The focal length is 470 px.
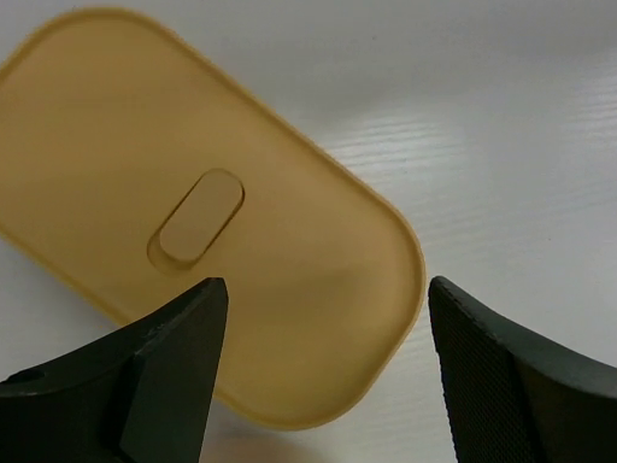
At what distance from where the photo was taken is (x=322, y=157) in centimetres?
19.2

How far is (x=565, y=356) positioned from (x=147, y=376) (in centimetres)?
7.8

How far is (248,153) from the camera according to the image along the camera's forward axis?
190 millimetres

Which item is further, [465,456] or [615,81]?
[615,81]

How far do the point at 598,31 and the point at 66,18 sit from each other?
27.9 centimetres

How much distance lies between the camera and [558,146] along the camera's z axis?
10.10 inches

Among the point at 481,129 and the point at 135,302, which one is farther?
the point at 481,129

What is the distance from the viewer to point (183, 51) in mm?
191

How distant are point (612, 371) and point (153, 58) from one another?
0.607 ft

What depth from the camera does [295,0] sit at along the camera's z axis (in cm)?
25.2

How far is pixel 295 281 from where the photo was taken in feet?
0.615

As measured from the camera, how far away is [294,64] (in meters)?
0.248

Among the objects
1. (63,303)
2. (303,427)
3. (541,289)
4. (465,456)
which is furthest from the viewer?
(541,289)

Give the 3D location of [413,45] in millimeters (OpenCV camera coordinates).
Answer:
(58, -102, 255)

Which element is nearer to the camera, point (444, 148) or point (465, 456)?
point (465, 456)

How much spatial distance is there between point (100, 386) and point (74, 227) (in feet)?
0.414

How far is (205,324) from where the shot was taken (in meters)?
0.129

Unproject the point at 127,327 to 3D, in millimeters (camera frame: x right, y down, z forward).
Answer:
(-40, 21, 105)

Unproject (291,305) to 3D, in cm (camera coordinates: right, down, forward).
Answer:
(-0.7, 2.9, 18.6)

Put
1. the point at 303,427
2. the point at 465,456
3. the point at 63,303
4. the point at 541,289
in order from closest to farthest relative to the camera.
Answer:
the point at 465,456, the point at 303,427, the point at 63,303, the point at 541,289

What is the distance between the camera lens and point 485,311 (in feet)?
0.370

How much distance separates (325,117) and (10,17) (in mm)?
166

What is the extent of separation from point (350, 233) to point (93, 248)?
0.328 ft
